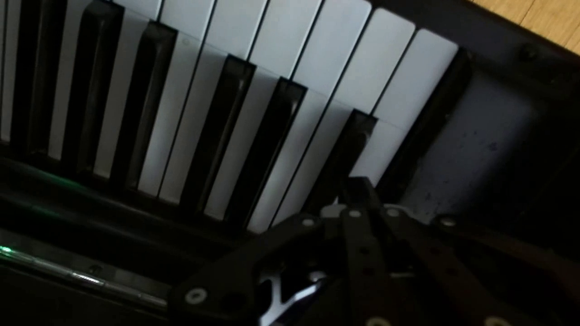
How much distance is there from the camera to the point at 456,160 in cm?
18.0

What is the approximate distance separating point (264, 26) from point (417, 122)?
95 millimetres

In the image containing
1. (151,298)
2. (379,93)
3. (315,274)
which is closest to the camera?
(315,274)

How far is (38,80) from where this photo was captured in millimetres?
171

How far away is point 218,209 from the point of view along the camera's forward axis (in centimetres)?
20.9

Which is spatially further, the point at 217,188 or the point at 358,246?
the point at 217,188

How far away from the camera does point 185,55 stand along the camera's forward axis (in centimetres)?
17.1

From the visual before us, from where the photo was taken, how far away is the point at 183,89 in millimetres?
179

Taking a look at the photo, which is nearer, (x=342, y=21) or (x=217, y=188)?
(x=342, y=21)

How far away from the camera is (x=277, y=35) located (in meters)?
0.165

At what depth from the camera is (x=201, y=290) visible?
8.7 centimetres

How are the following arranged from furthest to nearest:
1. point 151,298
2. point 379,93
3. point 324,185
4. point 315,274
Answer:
point 324,185, point 379,93, point 151,298, point 315,274

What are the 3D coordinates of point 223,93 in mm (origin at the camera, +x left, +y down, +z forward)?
(36, -37, 176)

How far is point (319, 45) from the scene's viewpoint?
167mm

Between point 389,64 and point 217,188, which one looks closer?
point 389,64

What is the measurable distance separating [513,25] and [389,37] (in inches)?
2.82

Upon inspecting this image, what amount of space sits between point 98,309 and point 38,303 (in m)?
0.022

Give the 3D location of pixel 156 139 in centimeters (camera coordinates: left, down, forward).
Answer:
(7.8, -1.4, 19.1)

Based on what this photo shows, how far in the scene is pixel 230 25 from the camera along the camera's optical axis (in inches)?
6.47

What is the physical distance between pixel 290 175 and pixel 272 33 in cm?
8.0

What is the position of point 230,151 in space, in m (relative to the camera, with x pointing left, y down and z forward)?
(0.036, -0.007, 0.193)

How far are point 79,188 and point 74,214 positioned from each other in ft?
0.072

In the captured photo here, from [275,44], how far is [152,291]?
0.134 metres
